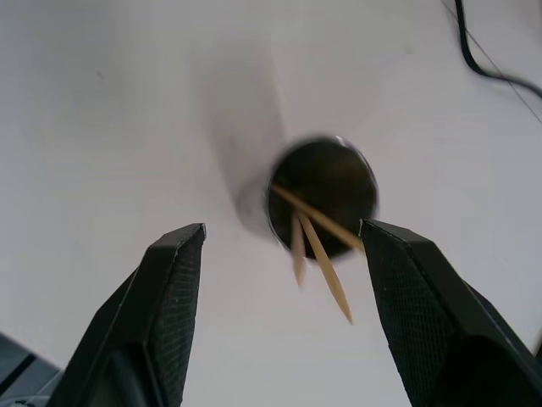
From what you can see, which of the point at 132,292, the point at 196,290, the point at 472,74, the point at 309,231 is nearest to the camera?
the point at 132,292

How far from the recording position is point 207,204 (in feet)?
0.78

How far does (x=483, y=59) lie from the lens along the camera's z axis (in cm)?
33.4

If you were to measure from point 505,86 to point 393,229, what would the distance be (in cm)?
35.6

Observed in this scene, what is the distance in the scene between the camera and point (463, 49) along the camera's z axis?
12.68 inches

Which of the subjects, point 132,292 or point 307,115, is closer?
point 132,292

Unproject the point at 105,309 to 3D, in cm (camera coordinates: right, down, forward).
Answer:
(-3.1, 2.0, 6.4)

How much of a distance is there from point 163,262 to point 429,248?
59 mm

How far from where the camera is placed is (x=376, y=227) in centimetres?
9.1

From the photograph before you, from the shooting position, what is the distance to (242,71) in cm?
25.5

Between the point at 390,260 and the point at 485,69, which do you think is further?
the point at 485,69

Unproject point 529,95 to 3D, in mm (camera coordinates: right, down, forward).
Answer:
(282, -116, 351)

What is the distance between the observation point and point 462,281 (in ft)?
0.22

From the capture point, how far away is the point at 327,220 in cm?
16.1

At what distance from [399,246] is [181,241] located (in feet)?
0.17

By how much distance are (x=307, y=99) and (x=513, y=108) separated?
23.6cm

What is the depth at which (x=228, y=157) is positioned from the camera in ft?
0.81

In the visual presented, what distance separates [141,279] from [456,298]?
61 mm

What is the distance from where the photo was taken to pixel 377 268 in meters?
0.09

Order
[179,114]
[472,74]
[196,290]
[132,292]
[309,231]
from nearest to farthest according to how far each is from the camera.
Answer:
[132,292] < [196,290] < [309,231] < [179,114] < [472,74]

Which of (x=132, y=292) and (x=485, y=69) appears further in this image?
(x=485, y=69)

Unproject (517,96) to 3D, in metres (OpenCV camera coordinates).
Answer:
(0.265, -0.114, 0.346)

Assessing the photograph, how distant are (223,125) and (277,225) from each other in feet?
0.37
